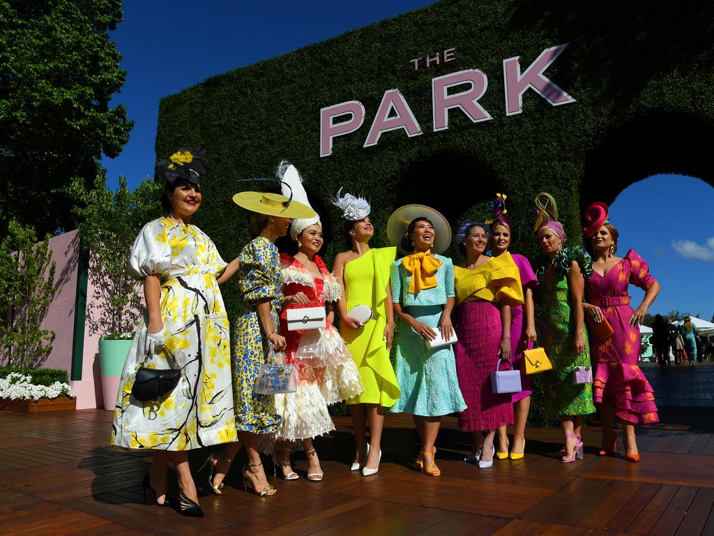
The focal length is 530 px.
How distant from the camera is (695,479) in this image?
298cm

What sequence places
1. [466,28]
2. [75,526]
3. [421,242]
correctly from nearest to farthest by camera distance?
[75,526], [421,242], [466,28]

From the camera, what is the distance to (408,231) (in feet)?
12.3

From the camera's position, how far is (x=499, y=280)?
363 cm

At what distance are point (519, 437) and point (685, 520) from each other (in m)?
1.51

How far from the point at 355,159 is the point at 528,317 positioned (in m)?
3.57

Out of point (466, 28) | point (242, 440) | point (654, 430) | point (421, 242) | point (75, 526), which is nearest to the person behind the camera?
point (75, 526)

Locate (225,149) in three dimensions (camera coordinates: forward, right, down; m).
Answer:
(7.83, -1.94, -1.75)

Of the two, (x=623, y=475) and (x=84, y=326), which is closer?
(x=623, y=475)

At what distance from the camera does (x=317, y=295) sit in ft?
11.1

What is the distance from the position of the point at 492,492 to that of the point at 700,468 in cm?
142

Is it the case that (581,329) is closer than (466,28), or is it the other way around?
(581,329)

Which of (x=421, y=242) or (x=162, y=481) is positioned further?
(x=421, y=242)

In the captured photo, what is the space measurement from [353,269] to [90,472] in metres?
2.27

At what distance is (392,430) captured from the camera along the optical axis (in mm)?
5215

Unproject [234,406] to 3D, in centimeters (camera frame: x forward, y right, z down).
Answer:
(294, -68, 77)

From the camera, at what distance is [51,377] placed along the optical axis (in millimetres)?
7742

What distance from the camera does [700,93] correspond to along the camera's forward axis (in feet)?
15.9

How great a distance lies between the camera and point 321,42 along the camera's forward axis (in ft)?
23.7

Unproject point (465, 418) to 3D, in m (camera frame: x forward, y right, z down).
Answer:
(3.59, 0.73, 1.02)

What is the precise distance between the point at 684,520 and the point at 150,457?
3521mm

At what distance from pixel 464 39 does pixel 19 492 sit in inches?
233

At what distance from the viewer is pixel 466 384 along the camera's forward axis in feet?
11.9
